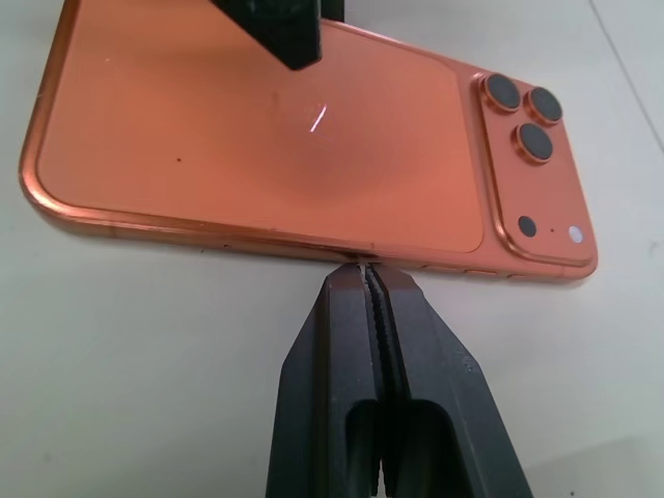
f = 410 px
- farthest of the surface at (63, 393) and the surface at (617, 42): The surface at (617, 42).
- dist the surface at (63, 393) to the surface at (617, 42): 27cm.
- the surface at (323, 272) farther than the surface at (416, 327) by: 3cm.
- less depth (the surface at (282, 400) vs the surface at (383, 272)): The surface at (282, 400).
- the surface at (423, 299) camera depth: 7cm.
